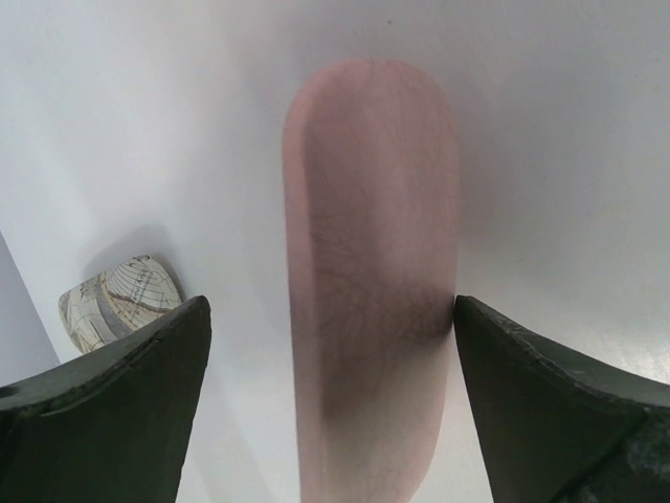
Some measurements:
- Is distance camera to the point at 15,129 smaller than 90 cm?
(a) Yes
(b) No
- (a) Yes
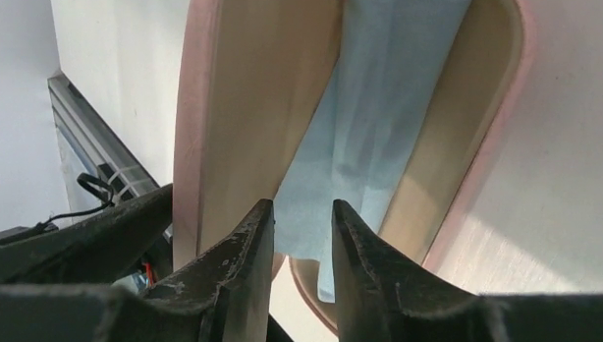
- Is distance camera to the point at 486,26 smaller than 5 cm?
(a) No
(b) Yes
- (a) No
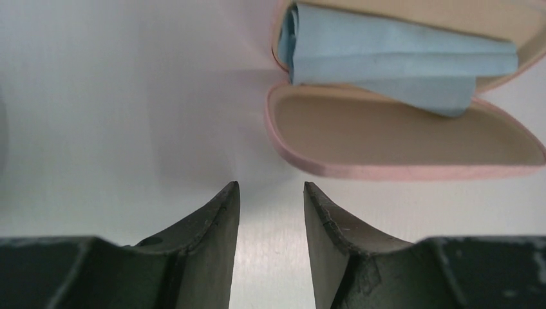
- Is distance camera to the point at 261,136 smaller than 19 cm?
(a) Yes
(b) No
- (a) Yes
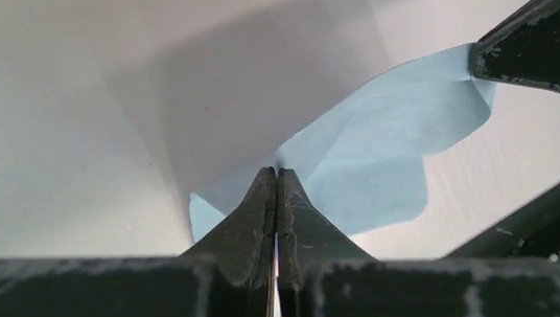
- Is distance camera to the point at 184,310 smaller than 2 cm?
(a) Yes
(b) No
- (b) No
